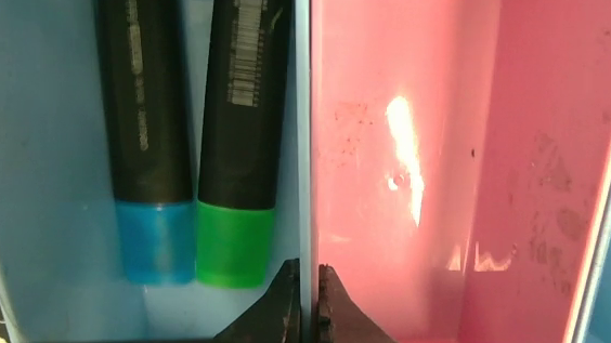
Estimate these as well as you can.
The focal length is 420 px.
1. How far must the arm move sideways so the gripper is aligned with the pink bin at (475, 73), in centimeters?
6.3 cm right
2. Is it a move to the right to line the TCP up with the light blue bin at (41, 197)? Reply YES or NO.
NO
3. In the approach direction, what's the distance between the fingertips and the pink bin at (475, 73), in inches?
2.7 in
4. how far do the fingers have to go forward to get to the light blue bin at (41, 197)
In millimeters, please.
7 mm
